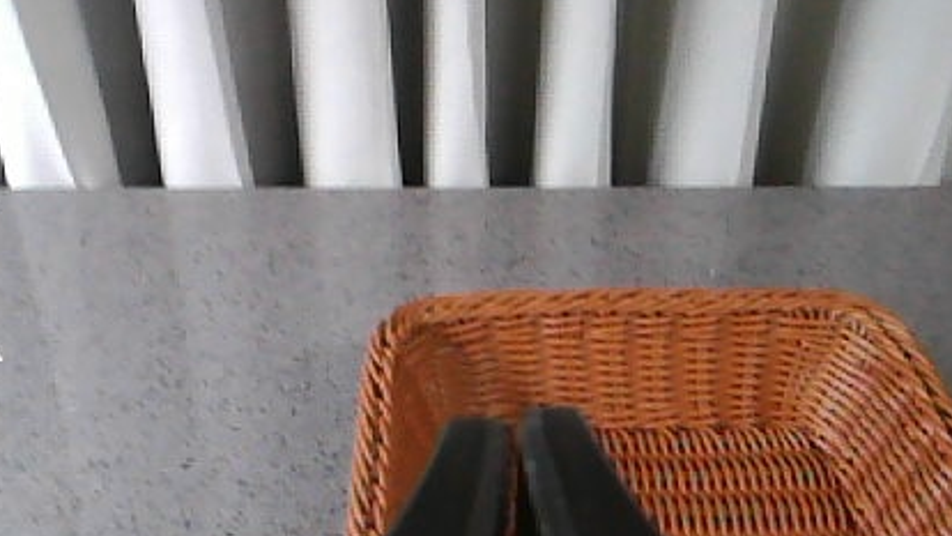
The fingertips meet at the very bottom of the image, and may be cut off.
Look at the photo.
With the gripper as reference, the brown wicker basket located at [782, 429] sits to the right.
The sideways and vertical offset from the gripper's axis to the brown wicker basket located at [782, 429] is 120 mm to the right and 210 mm down.
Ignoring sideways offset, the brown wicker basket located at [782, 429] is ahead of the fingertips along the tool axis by 359 mm.
